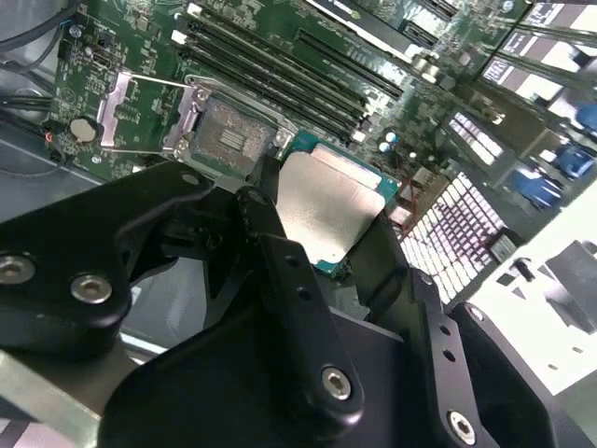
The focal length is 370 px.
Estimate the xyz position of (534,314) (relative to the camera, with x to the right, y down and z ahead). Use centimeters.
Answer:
(28.0, 10.9, 43.1)

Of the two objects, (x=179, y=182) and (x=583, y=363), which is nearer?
(x=179, y=182)

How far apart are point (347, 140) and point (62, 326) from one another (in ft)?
0.887

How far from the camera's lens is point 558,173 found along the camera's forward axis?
0.626 ft

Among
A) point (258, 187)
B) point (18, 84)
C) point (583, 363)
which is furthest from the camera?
point (583, 363)

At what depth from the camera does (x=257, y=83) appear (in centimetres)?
28.5

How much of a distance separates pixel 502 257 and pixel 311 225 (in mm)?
110

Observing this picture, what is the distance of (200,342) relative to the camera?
0.068 meters

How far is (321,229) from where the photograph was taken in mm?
145

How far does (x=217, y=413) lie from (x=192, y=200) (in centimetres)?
5.8

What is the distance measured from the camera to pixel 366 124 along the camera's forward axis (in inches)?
11.07

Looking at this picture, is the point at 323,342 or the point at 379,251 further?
the point at 379,251

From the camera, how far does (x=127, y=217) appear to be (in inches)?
3.11

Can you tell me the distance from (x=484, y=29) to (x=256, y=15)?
0.164m

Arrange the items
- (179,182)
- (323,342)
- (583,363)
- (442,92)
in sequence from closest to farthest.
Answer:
(323,342), (179,182), (442,92), (583,363)

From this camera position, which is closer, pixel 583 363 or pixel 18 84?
pixel 18 84

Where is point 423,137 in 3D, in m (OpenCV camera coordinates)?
(0.105, -0.070, 0.304)

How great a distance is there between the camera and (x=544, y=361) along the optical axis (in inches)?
18.85

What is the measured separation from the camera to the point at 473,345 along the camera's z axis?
0.104m

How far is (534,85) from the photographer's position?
0.971ft

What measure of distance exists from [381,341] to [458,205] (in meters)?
0.204

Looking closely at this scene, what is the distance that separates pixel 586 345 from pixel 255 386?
557 mm

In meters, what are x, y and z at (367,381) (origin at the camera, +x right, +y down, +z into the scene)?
(0.014, 0.032, 0.075)
